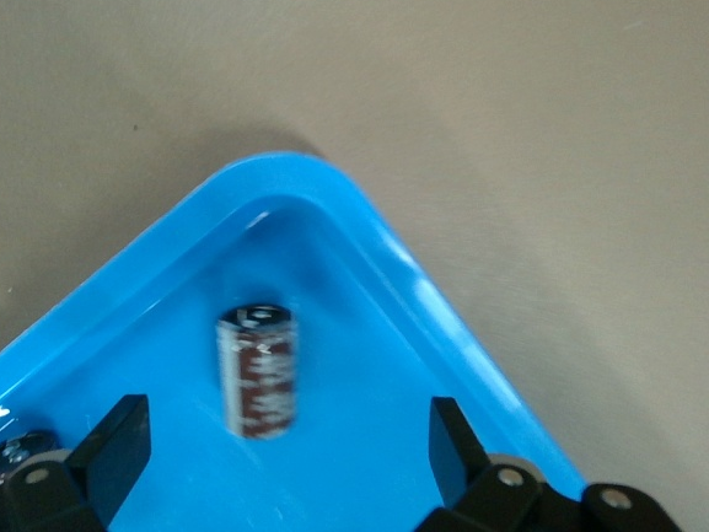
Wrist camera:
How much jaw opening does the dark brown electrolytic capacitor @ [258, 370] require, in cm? About 2.9 cm.
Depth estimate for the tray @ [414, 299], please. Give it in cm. Its depth is about 17.0 cm.
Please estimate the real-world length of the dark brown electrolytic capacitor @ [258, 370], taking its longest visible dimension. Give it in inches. It comes to about 2.1 in.
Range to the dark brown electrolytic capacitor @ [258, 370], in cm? Looks like 18.1 cm.
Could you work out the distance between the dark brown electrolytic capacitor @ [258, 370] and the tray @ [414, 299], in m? About 0.065 m apart.
